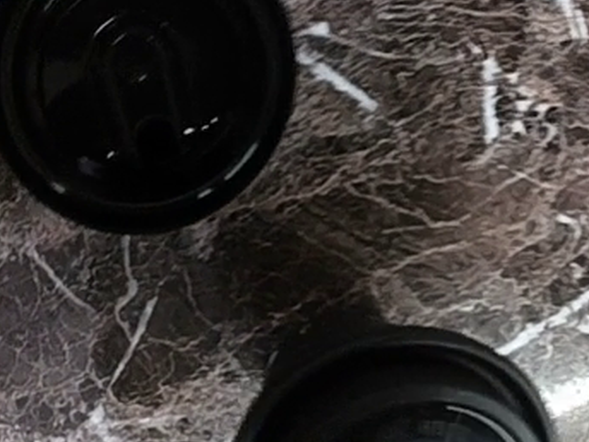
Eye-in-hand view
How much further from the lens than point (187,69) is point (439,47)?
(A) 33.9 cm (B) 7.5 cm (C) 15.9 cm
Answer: B
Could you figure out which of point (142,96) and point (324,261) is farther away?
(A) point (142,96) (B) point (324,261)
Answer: B
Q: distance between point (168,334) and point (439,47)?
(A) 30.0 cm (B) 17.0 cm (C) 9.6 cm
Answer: B
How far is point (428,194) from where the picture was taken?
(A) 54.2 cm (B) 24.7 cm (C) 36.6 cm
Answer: B
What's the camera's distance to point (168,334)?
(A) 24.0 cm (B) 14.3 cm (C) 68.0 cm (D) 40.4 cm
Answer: A
